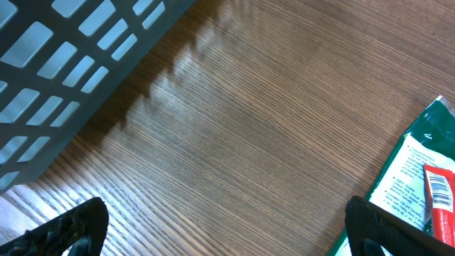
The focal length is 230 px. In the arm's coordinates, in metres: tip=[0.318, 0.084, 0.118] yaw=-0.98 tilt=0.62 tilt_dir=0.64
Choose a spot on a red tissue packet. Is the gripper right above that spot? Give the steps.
Red tissue packet: at (439, 180)
Where the gripper would land: (231, 184)
Error right in the picture: about 0.180 m
Error up in the picture: about 0.007 m
Picture right, in the arm's axes = (cos(yaw), sin(yaw)) = (cos(-0.98), sin(-0.98)) = (0.557, -0.830)
Picture up, in the arm's axes = (-sin(yaw), cos(yaw)) = (0.830, 0.557)
Move = error right * picture right + error up * picture up = 0.180 * (0.557, -0.830) + 0.007 * (0.830, 0.557) = (0.106, -0.146) m
New position = tip + move = (0.318, 0.084) + (0.106, -0.146) = (0.424, -0.062) m
Length of the move = sqrt(0.106^2 + (-0.146)^2) = 0.180 m
Lined up (within 0.02 m)? 0.180 >= 0.02, so no
